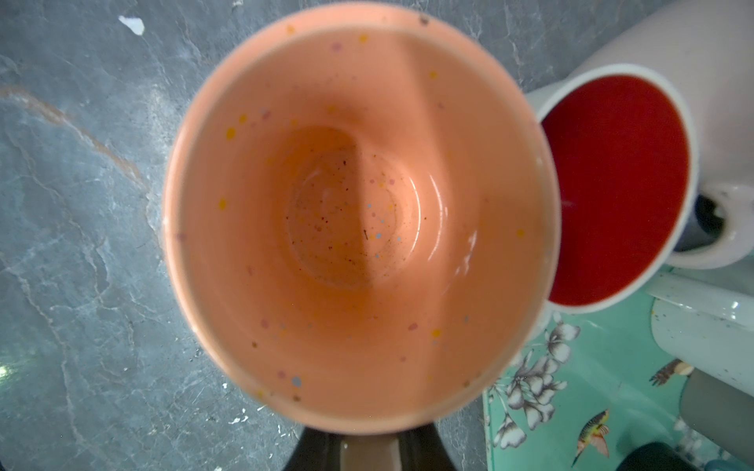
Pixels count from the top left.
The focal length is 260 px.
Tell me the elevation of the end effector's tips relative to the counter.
The drop is 8.1 centimetres.
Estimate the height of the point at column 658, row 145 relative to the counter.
It's 7.4 centimetres up.
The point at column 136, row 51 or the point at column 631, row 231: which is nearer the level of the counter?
It's the point at column 136, row 51.
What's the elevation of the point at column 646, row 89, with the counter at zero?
It's 8.0 centimetres up.
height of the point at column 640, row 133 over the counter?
It's 7.1 centimetres up.
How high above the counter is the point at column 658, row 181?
Its height is 7.3 centimetres.
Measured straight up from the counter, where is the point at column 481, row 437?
Its height is 0.0 centimetres.
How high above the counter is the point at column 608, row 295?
It's 7.9 centimetres up.
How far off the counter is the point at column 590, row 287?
It's 7.5 centimetres up.
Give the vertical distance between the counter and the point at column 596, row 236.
Its height is 6.1 centimetres.
